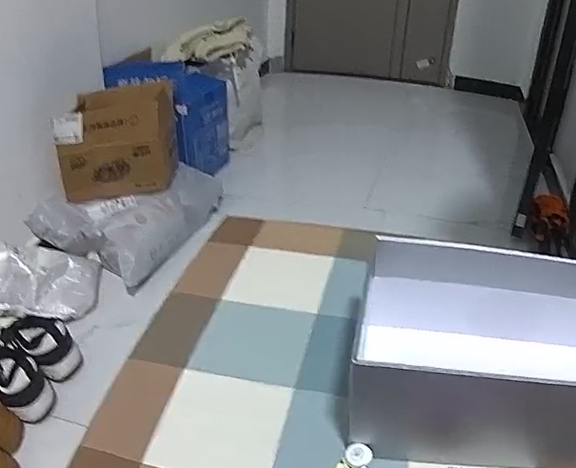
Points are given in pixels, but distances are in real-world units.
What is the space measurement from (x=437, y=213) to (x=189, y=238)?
63.3 cm

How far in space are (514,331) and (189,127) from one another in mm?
1136

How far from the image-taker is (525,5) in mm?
2018

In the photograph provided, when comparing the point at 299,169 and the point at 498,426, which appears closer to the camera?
the point at 498,426

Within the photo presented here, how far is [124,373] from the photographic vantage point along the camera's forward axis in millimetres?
265

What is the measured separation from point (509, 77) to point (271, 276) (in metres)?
2.34

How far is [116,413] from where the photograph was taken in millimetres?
240

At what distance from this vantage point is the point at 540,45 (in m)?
1.88

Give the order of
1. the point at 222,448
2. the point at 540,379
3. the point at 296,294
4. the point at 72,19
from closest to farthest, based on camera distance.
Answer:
the point at 540,379, the point at 222,448, the point at 296,294, the point at 72,19

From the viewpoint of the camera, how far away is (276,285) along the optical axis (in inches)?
12.89

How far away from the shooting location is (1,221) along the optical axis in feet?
3.19

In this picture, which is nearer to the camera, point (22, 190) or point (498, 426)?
point (498, 426)

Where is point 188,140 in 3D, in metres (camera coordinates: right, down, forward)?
(-0.268, -0.255, 1.287)

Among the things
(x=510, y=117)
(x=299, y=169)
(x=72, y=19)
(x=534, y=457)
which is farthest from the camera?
(x=510, y=117)

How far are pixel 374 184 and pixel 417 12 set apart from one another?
1318 millimetres

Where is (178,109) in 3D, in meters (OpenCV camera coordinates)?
(-0.294, -0.331, 1.248)

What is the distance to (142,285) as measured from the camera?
41.03 inches

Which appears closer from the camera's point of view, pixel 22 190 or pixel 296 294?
pixel 296 294

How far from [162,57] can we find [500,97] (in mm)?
1686

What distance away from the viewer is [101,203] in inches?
42.98

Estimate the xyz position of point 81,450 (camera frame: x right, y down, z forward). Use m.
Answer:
(-0.111, 0.100, 0.220)

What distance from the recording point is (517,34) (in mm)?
2105

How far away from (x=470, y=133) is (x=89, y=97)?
1357 mm
